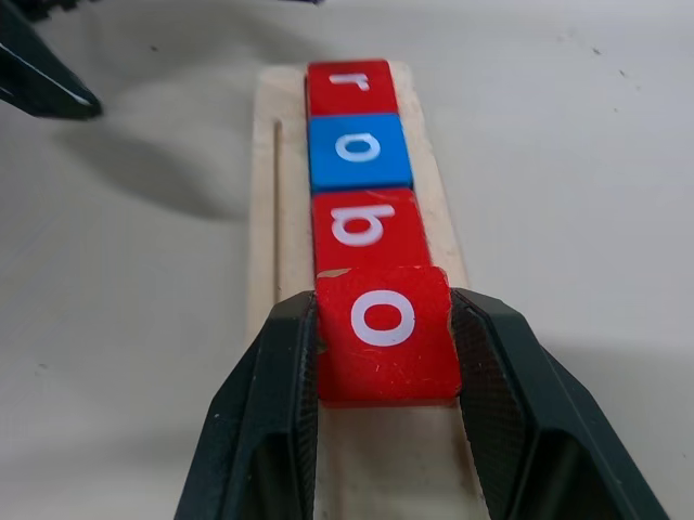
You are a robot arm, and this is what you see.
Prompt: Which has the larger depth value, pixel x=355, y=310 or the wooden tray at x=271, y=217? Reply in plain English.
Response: Ranking pixel x=355, y=310 and the wooden tray at x=271, y=217 by depth, the farther comes out as the wooden tray at x=271, y=217.

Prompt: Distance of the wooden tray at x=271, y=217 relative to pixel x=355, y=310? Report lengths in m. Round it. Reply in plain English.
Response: Between pixel x=355, y=310 and the wooden tray at x=271, y=217, the distance is 0.05 m.

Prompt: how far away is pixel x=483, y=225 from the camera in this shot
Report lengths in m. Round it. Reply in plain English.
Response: Along the camera's viewing axis, pixel x=483, y=225 is 0.13 m out.

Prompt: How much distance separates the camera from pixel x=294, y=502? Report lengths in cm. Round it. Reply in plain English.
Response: The distance between the lens and pixel x=294, y=502 is 6 cm.

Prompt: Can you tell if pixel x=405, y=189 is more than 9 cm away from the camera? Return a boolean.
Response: True

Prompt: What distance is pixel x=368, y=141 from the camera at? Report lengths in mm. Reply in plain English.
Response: From where the picture was taken, pixel x=368, y=141 is about 132 mm away.

